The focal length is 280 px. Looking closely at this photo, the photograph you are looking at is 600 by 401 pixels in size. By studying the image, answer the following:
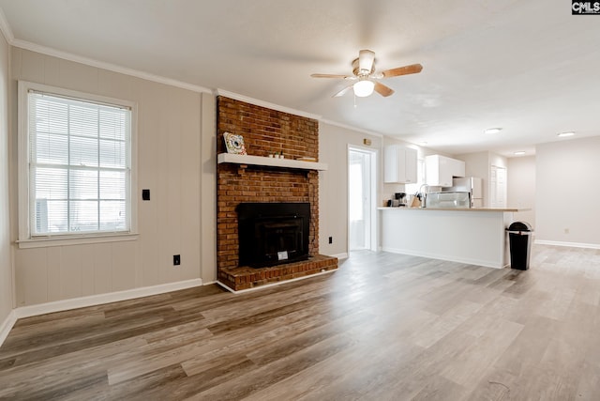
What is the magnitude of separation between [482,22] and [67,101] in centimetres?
374

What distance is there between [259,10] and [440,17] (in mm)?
1348

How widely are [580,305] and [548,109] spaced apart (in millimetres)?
2890

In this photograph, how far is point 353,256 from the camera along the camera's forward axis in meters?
5.22

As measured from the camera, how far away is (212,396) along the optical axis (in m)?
1.55

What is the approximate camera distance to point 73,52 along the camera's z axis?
8.80 feet

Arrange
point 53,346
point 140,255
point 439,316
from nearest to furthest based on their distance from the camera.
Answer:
point 53,346
point 439,316
point 140,255

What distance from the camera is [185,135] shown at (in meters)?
3.42

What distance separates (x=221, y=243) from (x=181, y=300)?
836 millimetres

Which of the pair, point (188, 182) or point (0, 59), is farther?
point (188, 182)

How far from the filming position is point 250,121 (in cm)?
391

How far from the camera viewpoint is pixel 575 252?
5.64m

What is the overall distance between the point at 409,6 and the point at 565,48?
66.1 inches

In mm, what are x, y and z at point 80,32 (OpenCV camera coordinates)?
(-1850, -1412, 2367)

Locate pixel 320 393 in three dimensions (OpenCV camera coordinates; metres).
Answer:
(0.11, 1.08, 1.57)

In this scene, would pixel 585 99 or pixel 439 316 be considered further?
pixel 585 99

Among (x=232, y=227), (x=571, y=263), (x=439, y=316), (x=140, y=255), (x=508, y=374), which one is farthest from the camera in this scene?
(x=571, y=263)

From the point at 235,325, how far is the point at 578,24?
3.64 m

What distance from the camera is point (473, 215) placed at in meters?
4.64

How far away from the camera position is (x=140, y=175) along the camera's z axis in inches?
123

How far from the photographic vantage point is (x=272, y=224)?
153 inches

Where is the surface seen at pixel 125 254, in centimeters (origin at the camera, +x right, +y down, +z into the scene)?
(-189, 59, 304)

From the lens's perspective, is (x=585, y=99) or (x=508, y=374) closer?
(x=508, y=374)
